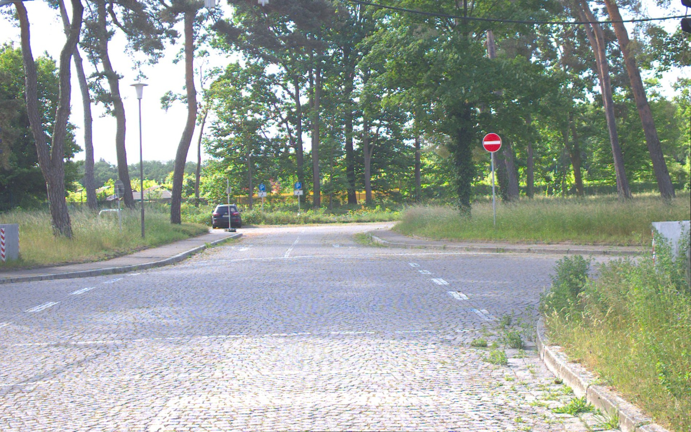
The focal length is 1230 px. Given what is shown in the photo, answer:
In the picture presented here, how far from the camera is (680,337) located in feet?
29.6

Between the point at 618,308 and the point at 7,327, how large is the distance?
27.1 ft

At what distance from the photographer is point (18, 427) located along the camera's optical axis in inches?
338

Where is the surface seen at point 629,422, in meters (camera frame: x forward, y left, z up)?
(8.06, -1.88, -1.37)

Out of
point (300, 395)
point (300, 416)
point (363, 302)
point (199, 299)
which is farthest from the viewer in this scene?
point (199, 299)

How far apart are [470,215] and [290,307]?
90.0 feet

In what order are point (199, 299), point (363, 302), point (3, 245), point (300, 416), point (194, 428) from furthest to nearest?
point (3, 245)
point (199, 299)
point (363, 302)
point (300, 416)
point (194, 428)

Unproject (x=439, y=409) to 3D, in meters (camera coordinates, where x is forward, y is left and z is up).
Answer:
(8.90, -0.69, -1.42)

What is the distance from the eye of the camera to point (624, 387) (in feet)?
28.9

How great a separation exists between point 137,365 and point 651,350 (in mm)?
4817

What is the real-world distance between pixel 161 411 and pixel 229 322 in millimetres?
6159

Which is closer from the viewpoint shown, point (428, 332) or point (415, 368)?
point (415, 368)

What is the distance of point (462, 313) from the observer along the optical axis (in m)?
15.8

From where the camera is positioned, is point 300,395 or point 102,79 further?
point 102,79

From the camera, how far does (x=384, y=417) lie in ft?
27.9

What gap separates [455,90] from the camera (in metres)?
40.6

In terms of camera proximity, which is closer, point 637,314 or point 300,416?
point 300,416

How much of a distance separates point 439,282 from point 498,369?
9954 millimetres

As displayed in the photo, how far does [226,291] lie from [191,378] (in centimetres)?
970

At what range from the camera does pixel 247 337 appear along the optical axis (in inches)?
533

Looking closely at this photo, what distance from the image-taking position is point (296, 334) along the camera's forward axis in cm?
1366

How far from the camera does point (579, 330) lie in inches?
433

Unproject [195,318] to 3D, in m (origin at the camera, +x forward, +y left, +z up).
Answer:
(15.79, 1.88, -1.36)
